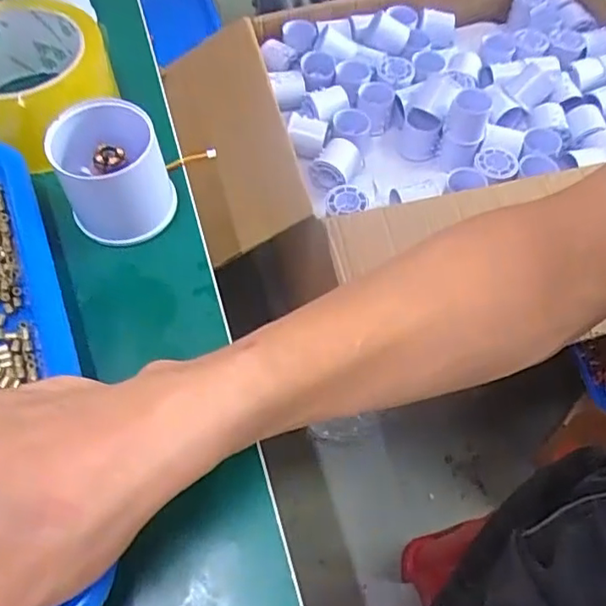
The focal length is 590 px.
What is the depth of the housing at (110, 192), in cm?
30.5
